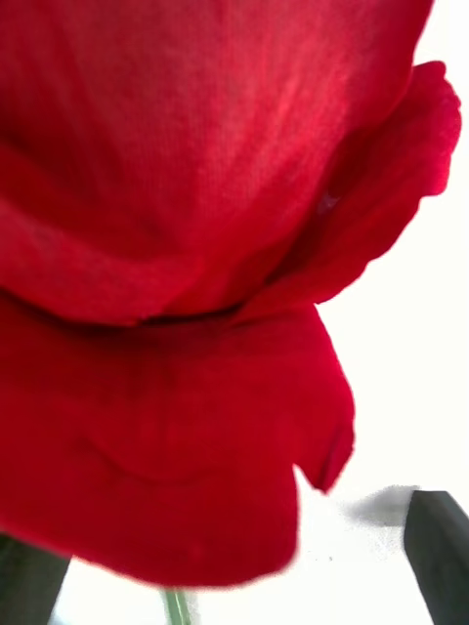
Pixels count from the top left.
**Estimate, in the real 3D scene, the distance from the spot at pixel (408, 239) to the spot at pixel (405, 474).
a) 6 cm
b) 4 cm**
a

**Estimate, in the real 3D scene, the distance from the spot at pixel (388, 575) to the spot at pixel (402, 362).
a) 7 cm
b) 10 cm**
a

**Estimate, in the real 3D scene, the distance from the spot at pixel (453, 281) to the spot at pixel (332, 536).
a) 27 cm
b) 14 cm
c) 8 cm**
c

**I want to know how far the spot at pixel (332, 536) is from the camera.
a) 32 cm
b) 19 cm
c) 56 cm
d) 11 cm**
d

